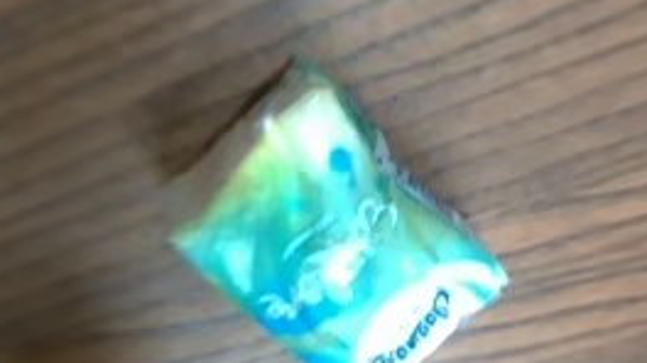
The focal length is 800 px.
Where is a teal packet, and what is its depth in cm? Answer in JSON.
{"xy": [314, 231], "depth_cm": 17.8}
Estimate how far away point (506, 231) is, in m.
0.220
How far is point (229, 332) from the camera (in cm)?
22.1
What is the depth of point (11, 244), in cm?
20.4
